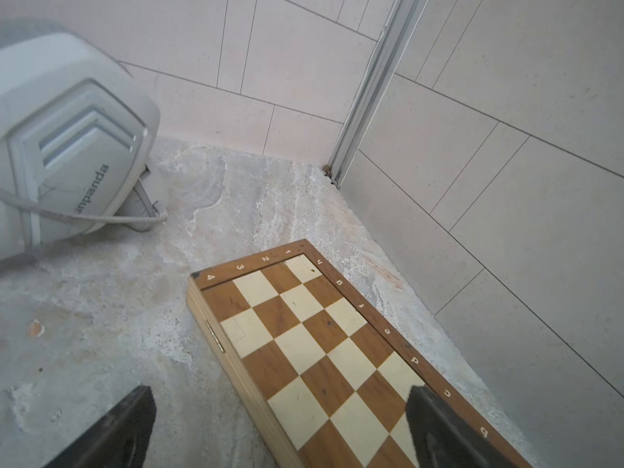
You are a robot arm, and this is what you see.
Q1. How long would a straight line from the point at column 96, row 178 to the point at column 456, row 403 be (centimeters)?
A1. 26.0 centimeters

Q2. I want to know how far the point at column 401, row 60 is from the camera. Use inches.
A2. 18.1 inches

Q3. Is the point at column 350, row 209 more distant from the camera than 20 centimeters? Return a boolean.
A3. true

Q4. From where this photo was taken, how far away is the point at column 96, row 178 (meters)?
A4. 0.134 meters

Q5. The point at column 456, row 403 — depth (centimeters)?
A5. 18.3 centimeters

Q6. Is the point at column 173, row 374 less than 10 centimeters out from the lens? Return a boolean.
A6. false

